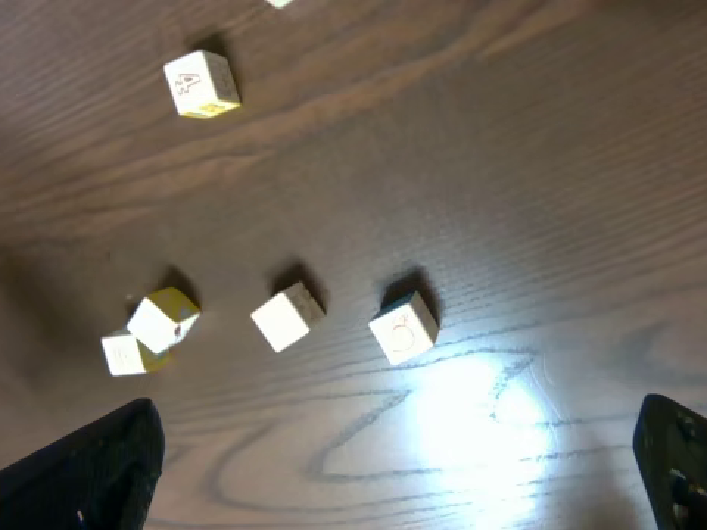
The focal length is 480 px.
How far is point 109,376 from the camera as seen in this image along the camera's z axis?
0.403m

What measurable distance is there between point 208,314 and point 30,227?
0.552ft

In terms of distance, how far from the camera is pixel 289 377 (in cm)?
35.1

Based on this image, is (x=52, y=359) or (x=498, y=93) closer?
(x=498, y=93)

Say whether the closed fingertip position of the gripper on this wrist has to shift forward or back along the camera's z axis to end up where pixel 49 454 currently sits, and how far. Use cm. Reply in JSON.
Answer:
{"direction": "back", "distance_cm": 2.2}

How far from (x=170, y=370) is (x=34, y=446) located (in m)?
0.177

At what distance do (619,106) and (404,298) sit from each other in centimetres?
16.5

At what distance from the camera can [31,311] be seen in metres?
0.415

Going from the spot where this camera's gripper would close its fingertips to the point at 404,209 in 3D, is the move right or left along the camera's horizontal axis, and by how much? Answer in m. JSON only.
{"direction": "right", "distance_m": 0.025}

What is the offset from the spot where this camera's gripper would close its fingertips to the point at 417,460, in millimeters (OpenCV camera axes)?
(38, 102, 238)

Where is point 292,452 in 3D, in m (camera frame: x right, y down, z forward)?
(-0.045, 0.141, 0.364)

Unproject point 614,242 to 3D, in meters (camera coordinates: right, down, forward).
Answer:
(0.151, -0.013, 0.264)

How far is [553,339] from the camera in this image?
0.939 feet

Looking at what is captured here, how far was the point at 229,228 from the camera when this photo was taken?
1.121 ft

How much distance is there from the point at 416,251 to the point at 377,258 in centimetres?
2.6

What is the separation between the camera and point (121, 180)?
36.1 cm

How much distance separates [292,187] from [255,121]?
5.0 centimetres

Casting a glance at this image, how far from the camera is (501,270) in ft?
0.945

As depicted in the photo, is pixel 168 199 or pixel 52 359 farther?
pixel 52 359

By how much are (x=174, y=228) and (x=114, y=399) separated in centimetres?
16.1

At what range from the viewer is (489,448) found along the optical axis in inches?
12.36

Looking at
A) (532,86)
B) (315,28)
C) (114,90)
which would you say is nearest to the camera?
(532,86)

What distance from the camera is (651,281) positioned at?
26.2cm

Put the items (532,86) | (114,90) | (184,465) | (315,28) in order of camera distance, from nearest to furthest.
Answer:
(532,86), (315,28), (114,90), (184,465)

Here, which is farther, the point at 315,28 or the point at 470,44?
the point at 315,28

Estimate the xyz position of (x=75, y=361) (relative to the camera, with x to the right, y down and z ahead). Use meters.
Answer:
(-0.229, 0.080, 0.412)

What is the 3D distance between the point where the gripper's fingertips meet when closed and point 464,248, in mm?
212
